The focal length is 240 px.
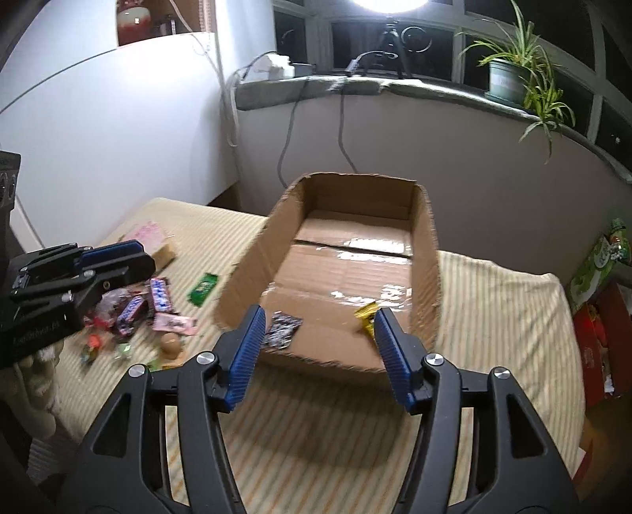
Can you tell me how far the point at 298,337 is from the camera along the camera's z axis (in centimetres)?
21.5

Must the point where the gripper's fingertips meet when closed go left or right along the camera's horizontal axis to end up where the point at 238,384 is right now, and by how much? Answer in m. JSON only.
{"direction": "left", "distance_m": 0.029}

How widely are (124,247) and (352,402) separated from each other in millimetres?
217

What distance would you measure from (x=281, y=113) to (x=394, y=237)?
0.462m

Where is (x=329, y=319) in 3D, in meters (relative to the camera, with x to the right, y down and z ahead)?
(0.012, 0.068, 0.229)

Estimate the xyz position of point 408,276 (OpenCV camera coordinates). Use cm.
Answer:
(10.4, 3.0, 26.4)

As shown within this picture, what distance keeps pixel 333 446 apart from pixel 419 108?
0.573m

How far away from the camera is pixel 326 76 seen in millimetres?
474

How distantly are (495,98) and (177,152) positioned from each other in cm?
79.7

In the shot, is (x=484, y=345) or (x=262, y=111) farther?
(x=262, y=111)

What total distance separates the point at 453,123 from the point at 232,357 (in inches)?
21.97

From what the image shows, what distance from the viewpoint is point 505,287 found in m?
0.234

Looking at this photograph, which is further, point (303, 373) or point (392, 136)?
point (392, 136)

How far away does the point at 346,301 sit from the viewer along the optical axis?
24.6cm

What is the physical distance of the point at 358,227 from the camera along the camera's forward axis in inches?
13.08

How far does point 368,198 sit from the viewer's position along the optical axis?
0.343 m

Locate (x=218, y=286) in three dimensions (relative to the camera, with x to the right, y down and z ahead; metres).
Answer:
(-0.120, 0.045, 0.275)

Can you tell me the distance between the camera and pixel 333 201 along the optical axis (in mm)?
361

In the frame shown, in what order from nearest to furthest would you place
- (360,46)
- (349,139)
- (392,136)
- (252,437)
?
(252,437) → (392,136) → (349,139) → (360,46)

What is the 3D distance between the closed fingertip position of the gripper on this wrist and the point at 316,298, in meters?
0.124

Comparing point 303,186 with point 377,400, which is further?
point 303,186

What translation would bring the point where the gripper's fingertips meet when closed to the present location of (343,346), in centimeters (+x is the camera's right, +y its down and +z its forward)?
(2.3, 5.0, 7.6)

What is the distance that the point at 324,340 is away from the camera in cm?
21.2

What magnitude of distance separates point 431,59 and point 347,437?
139.8 cm

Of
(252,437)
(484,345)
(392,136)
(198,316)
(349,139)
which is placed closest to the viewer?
(252,437)

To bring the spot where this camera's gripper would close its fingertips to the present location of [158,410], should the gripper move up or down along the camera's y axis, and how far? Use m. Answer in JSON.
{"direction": "down", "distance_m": 0.020}

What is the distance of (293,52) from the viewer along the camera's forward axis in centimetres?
93.7
